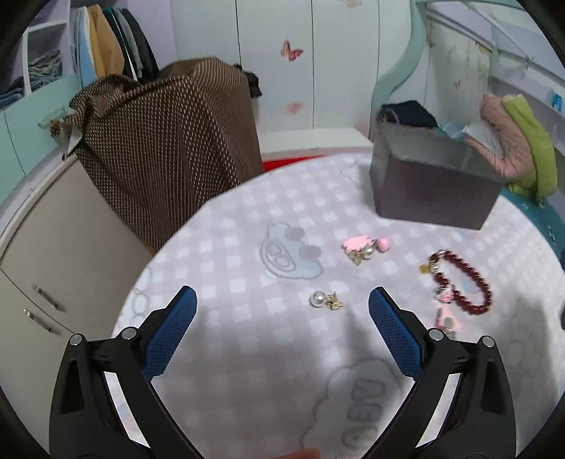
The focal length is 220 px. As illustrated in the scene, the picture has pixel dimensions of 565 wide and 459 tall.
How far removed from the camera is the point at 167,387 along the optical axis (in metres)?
0.102

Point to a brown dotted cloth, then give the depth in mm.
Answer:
(170, 141), 468 mm

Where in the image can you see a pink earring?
(366, 245)

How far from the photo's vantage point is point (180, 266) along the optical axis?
0.585ft

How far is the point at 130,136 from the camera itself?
17.72 inches

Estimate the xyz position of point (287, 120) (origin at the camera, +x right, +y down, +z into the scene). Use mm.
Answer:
(26, -640, 1189)

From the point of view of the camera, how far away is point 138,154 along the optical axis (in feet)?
1.616

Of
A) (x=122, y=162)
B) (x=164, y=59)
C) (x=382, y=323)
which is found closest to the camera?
(x=382, y=323)

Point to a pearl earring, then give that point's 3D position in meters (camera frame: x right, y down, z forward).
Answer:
(323, 300), at (0.028, 0.050, 0.142)

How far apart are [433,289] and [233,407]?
0.557 ft

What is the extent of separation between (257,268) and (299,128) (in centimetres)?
124.2

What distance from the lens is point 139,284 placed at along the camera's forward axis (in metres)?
0.164

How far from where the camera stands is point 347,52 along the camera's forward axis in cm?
89.1

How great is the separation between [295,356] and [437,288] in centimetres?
12.5

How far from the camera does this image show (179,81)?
38.2cm

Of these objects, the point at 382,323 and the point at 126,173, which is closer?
the point at 382,323

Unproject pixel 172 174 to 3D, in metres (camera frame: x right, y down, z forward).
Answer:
(-0.306, -0.145, 0.535)

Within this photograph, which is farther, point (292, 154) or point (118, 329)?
point (292, 154)

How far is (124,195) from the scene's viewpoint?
59.3 centimetres
